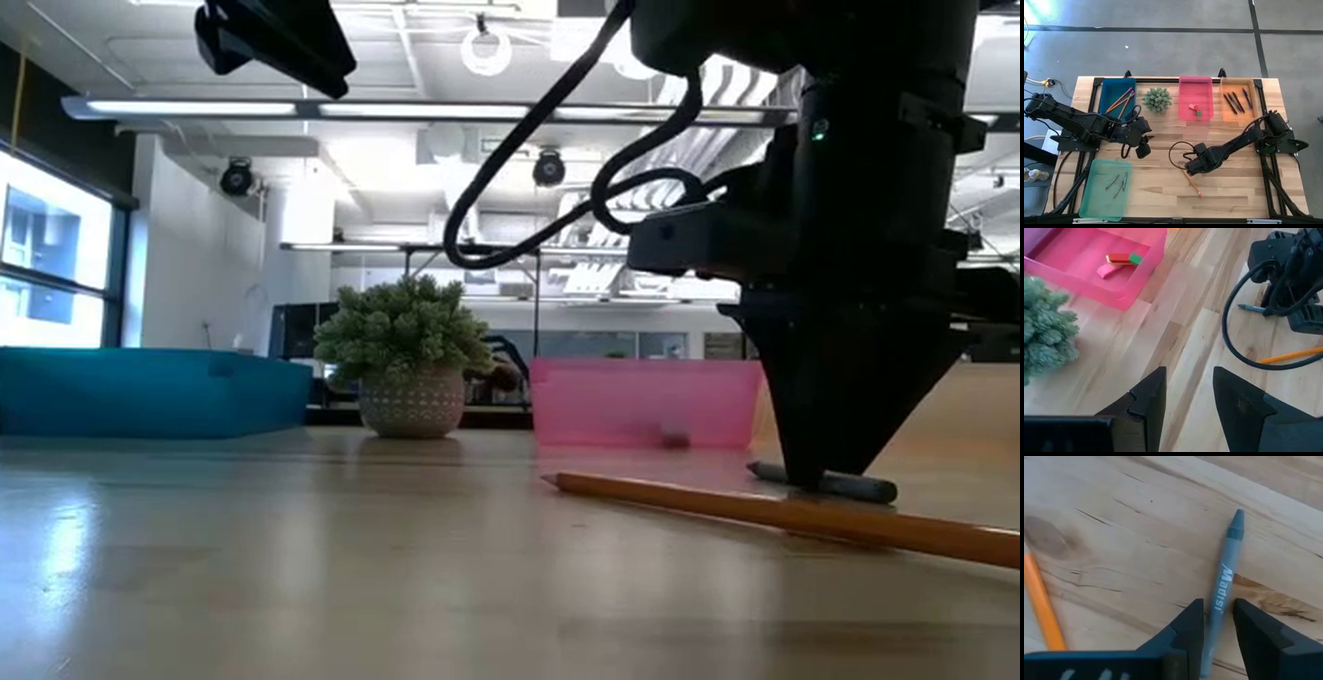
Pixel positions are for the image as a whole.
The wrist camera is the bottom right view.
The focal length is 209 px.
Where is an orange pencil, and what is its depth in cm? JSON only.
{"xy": [1037, 597], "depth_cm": 11.0}
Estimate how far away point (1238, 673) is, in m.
0.116
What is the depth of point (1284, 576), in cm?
10.6
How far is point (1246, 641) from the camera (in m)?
0.089
